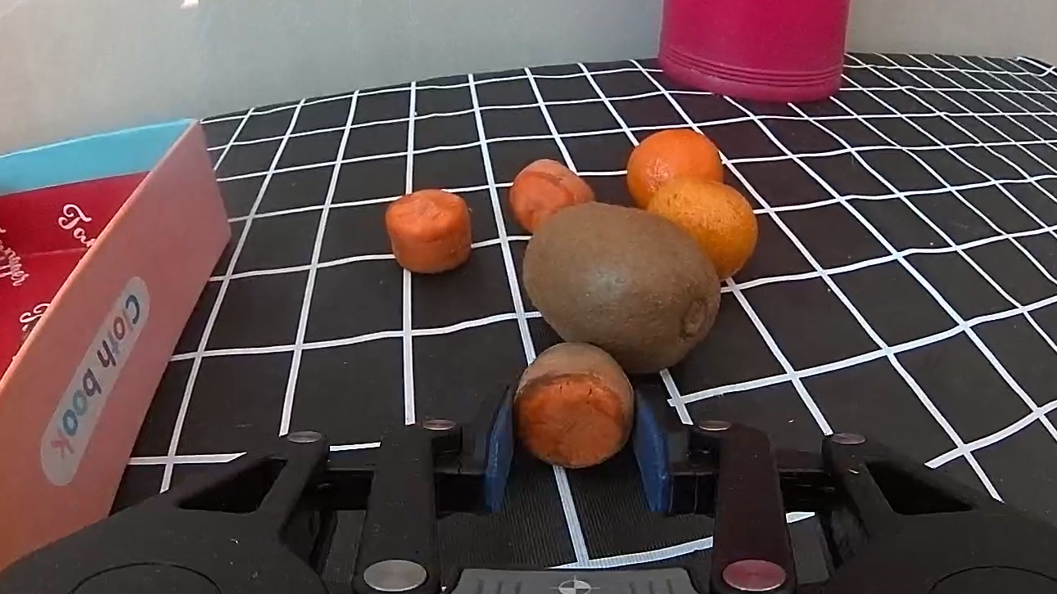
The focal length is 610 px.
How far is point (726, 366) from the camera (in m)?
0.185
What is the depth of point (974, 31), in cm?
50.8
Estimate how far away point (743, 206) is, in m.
0.205
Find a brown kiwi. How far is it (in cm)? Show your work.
Pixel: (623, 282)
Edge pixels: (532, 238), (711, 328)
Size in the image = sqrt((711 - 532)^2 + (328 - 238)^2) = 200 px
Real size: about 5.7 cm
Distance from the camera = focal length * real size / size in the image = 610 * 5.7 / 200 = 17.4 cm
